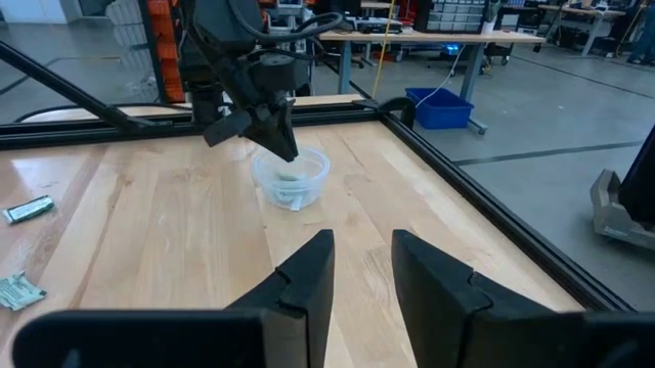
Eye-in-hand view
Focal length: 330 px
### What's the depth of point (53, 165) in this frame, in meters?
Estimated at 0.516 m.

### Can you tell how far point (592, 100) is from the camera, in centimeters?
I'd say 391.7 cm.

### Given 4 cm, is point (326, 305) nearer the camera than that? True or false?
False

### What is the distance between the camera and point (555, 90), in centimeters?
417.7 cm, roughly.

